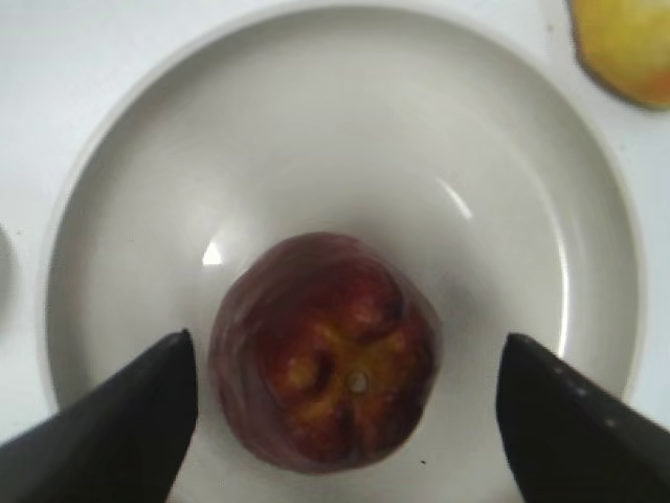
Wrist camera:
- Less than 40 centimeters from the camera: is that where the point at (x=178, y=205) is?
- yep
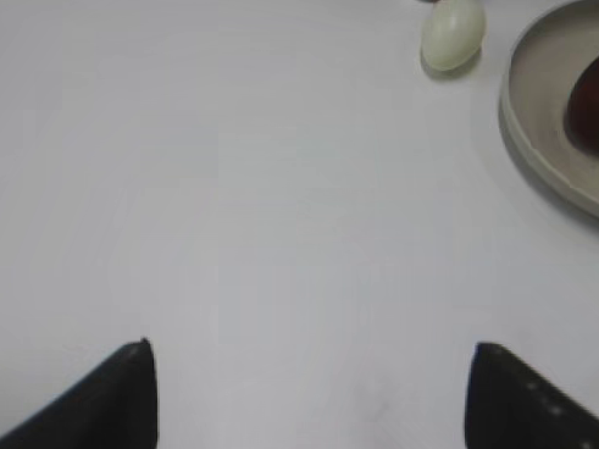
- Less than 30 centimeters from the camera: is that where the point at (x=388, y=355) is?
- nope
